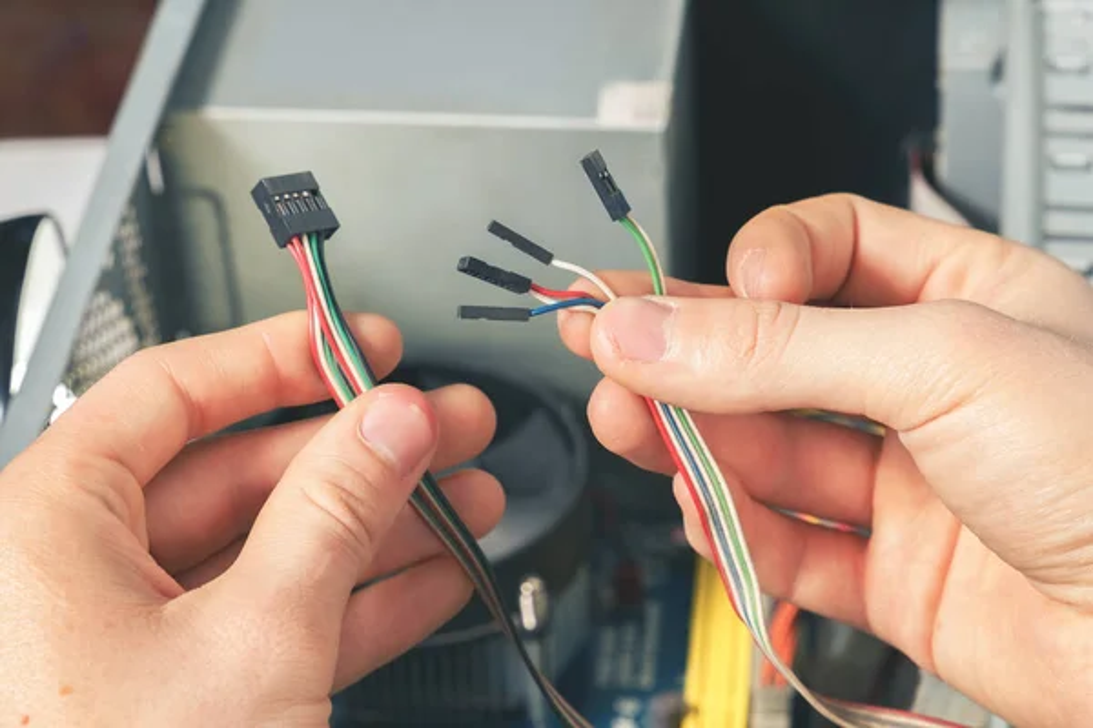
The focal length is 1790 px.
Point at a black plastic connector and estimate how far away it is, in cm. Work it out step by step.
Location: (294, 206)
Edges: (255, 184), (336, 230)
Size in the image = sqrt((336 - 255)^2 + (230 - 184)^2) = 93 px
True size ≈ 1.4 cm
Depth = focal length * true size / size in the image = 1790 * 1.4 / 93 = 26.9 cm
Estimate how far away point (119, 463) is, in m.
0.274
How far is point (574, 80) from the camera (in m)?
0.324
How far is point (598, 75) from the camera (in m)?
0.324
